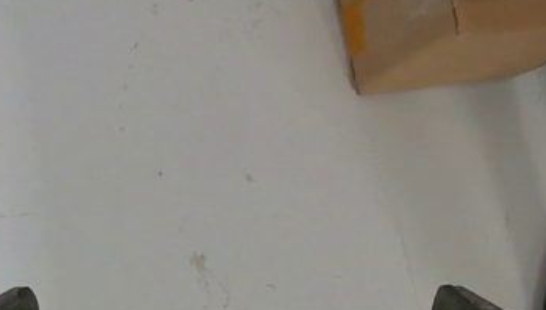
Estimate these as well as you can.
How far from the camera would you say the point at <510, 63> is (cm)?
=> about 55 centimeters
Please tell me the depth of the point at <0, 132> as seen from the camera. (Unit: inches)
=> about 16 inches
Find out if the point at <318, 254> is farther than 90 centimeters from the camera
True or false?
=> false
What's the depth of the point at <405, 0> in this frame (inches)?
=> about 19 inches
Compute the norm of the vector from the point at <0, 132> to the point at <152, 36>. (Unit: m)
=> about 0.12 meters
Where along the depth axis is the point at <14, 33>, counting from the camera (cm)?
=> about 43 centimeters
